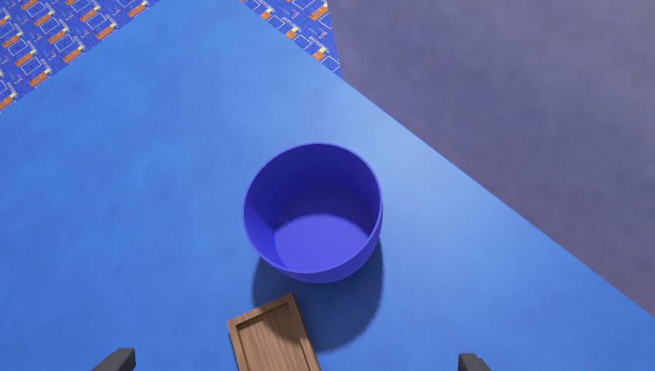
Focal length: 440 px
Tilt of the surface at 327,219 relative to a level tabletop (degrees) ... 0 degrees
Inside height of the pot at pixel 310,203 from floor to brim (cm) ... 7 centimetres
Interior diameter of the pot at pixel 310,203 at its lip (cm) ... 13 centimetres
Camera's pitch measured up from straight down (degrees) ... 28 degrees
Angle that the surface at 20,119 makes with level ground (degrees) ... 0 degrees
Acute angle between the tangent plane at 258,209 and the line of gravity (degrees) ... 6 degrees
